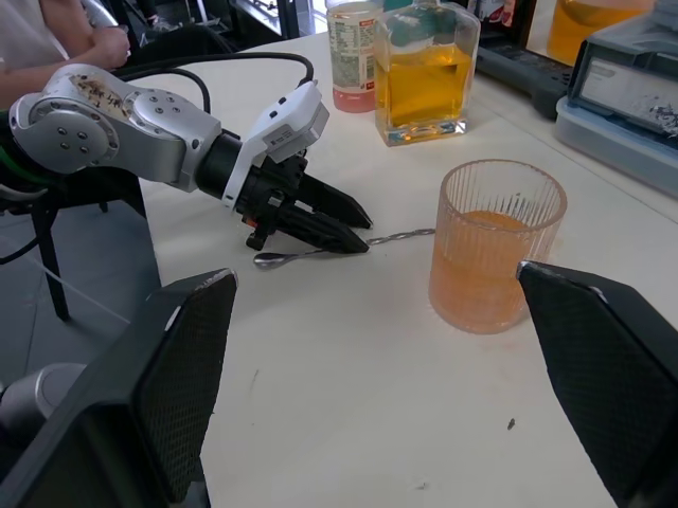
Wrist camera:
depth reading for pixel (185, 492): 0.071 m
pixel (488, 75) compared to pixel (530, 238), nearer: pixel (530, 238)
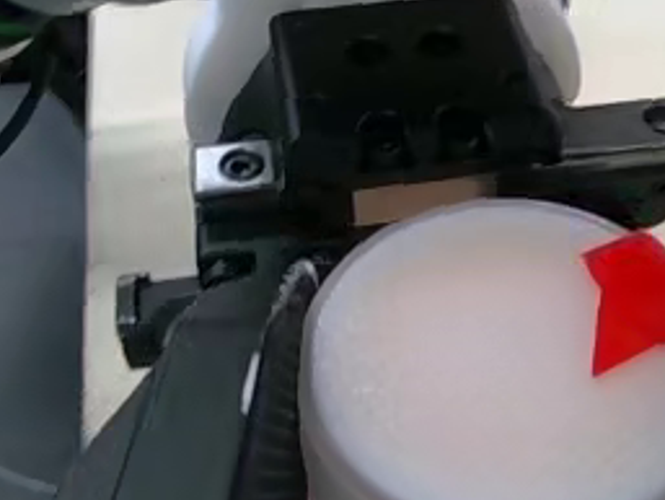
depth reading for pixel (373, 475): 0.080 m
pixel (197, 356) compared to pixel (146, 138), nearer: pixel (197, 356)
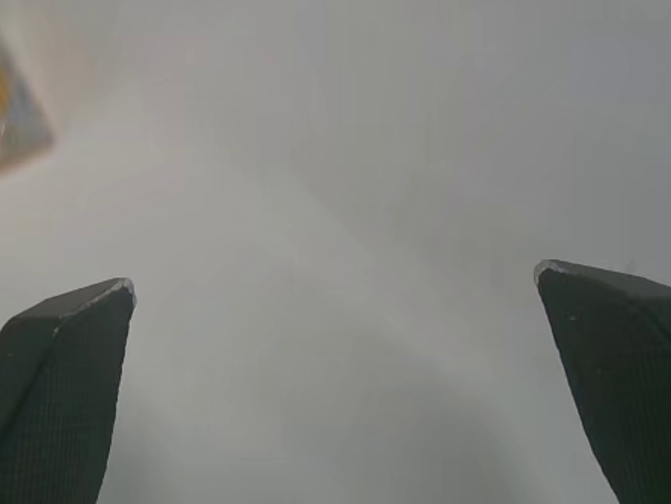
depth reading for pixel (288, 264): 0.161 m
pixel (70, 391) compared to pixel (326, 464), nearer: pixel (70, 391)
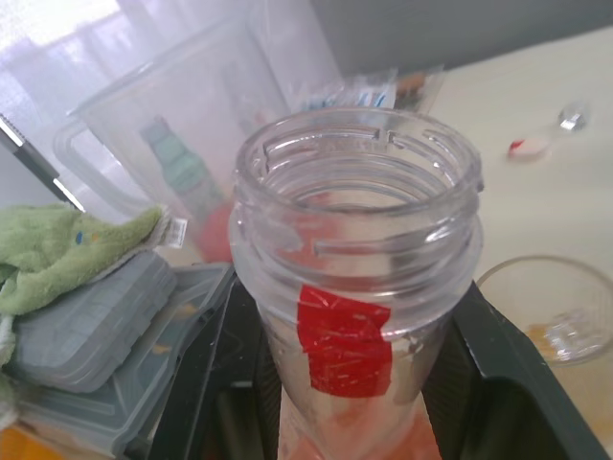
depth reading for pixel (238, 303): 0.067 m
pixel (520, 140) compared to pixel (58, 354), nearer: pixel (58, 354)
